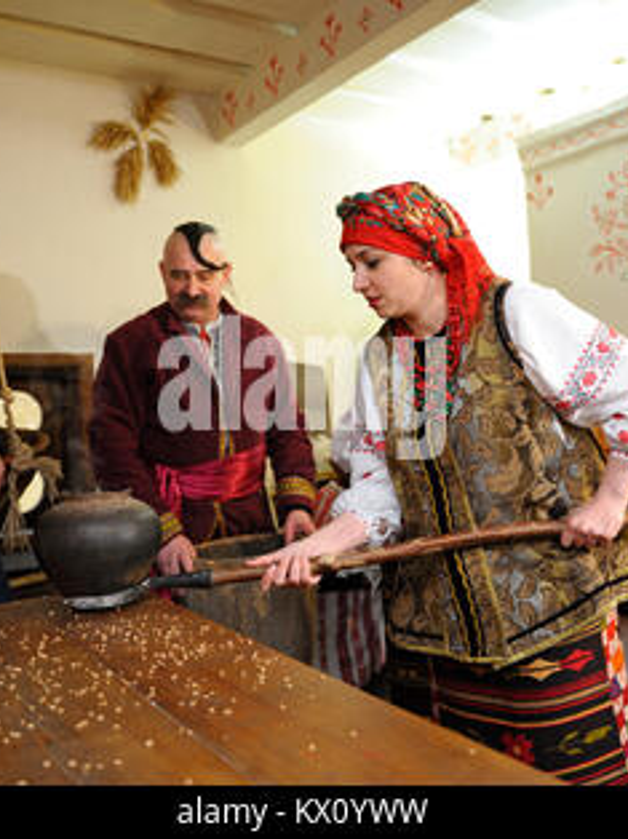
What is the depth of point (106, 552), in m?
1.629
